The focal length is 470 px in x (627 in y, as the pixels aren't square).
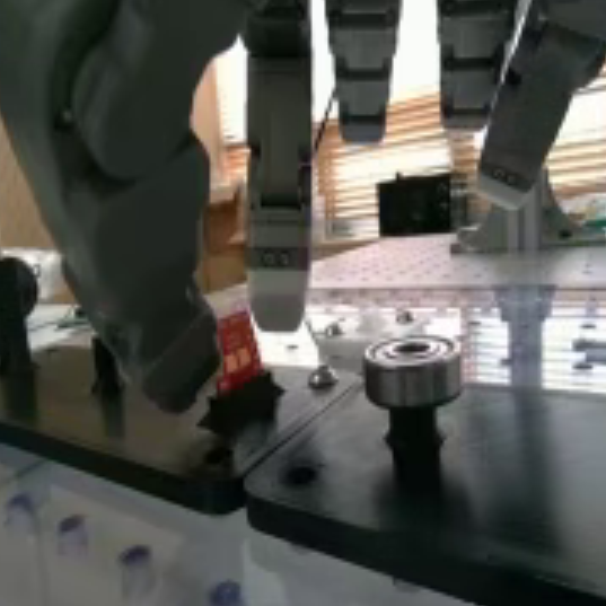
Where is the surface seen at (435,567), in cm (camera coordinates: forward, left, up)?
(7.5, -2.2, -3.3)

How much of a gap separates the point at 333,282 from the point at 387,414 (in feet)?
0.94

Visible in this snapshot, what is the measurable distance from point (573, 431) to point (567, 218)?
0.40m

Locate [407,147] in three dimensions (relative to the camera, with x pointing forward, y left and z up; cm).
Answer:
(276.3, -63.4, 70.9)

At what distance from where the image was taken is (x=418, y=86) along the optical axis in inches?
106.18

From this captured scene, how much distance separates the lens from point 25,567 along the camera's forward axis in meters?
0.10

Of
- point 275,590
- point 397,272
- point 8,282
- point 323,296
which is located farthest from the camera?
point 397,272

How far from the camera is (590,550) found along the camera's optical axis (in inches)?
2.71

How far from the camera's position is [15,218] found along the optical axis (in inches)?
93.17

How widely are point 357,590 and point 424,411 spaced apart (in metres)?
0.04

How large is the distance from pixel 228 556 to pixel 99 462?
0.05 metres

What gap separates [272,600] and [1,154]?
273.1 cm

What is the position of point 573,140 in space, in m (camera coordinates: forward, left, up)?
(2.100, -1.275, 0.578)

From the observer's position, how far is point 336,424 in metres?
0.12

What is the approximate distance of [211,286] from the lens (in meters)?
3.57

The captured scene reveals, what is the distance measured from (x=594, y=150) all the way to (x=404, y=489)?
242.4 cm

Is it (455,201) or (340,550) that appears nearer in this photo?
(340,550)

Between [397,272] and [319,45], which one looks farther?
[319,45]

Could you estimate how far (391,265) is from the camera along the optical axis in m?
0.46

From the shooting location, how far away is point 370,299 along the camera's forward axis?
31.1cm

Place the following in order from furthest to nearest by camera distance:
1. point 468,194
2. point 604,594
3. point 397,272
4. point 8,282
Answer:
point 468,194
point 397,272
point 8,282
point 604,594

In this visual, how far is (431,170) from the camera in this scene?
8.779 feet

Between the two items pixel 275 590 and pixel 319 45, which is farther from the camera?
pixel 319 45
